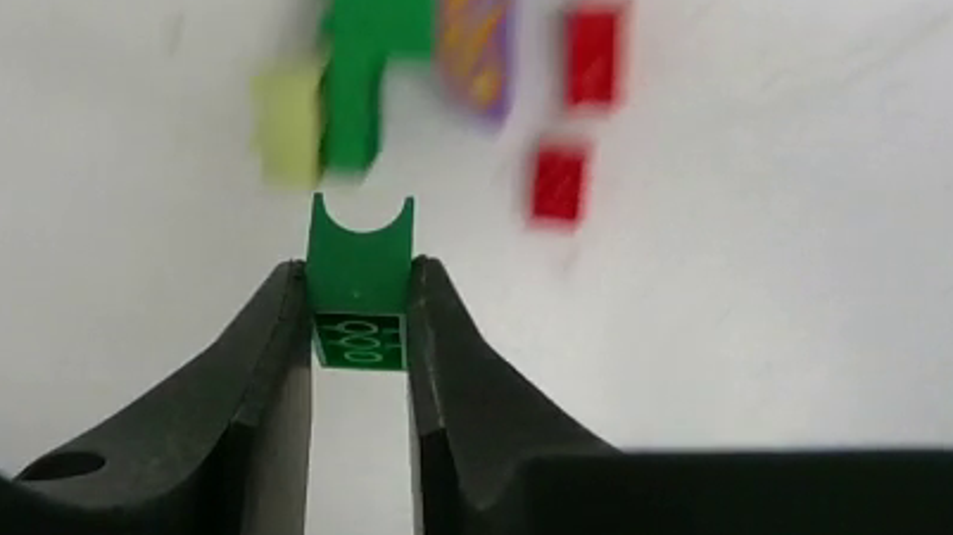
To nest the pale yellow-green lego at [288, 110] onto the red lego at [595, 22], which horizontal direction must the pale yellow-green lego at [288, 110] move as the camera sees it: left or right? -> right
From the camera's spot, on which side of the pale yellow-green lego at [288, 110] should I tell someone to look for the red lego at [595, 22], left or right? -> right
